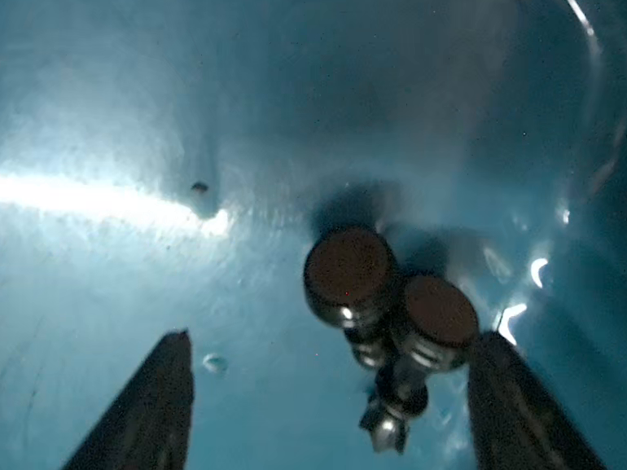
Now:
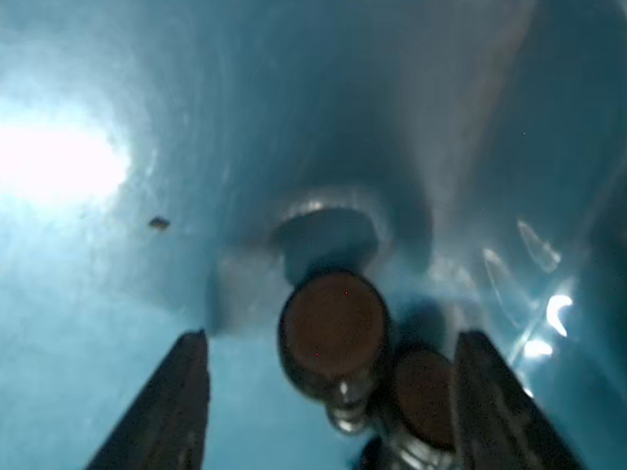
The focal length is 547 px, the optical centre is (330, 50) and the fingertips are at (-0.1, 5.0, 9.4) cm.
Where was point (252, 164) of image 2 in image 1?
[277, 136]
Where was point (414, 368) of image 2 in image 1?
[419, 287]
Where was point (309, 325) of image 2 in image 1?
[327, 262]
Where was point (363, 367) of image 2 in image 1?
[374, 296]
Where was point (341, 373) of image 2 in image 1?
[357, 300]
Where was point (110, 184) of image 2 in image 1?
[161, 155]
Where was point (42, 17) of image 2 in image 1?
[115, 15]
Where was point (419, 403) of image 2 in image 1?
[426, 313]
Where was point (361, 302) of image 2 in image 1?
[371, 251]
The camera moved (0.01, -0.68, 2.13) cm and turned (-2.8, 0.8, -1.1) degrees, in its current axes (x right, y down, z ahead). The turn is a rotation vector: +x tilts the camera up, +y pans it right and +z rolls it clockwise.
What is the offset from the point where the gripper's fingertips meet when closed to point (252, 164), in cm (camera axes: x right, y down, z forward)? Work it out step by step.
Match in image 1: (277, 136)
Lens distortion: small
With the camera's turn undone = (277, 136) rotated by (2.8, -0.8, 1.1) degrees = (268, 108)
Disparity in y = 108 - 164 = -56 px
Pixels from centre = 108 - 50 = 58 px
Depth = (focal length * move down - pixels from centre * move ahead) / disparity = (547 * (-0.68) - 58 * 2.13) / (-56) = (-371.96 - 123.54) / (-56) = -495.5 / (-56) = 8.8 cm
Right of the camera = (x - centre x) * depth / focal length = (252 - 330) * 8.8 / 547 = -1.3 cm
Down from the camera = (y - centre y) * depth / focal length = (164 - 50) * 8.8 / 547 = 1.8 cm
From the fingertips = (right, down, depth) - fingertips = (-1.3, 1.8, 8.8) - (-0.1, 5.0, 9.4) = (-1.2, -3.2, -0.6) cm
Is that point where the fingertips would close? no
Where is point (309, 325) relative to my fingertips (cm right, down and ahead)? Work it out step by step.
Match in image 1: (327, 262)
Lens distortion: small
With the camera's turn undone = (327, 262) rotated by (2.8, -0.8, 1.1) degrees = (316, 232)
Disparity in y = 232 - 325 = -93 px
Pixels from centre = 232 - 50 = 182 px
Depth = (focal length * move down - pixels from centre * move ahead) / disparity = (547 * (-0.68) - 182 * 2.13) / (-93) = (-371.96 - 387.66) / (-93) = -759.62 / (-93) = 8.2 cm
Right of the camera ~ -0.3 cm
Down from the camera ~ 3.8 cm
From the fingertips = (right, down, depth) - fingertips = (-0.3, 3.8, 8.2) - (-0.1, 5.0, 9.4) = (-0.2, -1.2, -1.2) cm
Is that point where the fingertips would close? maybe
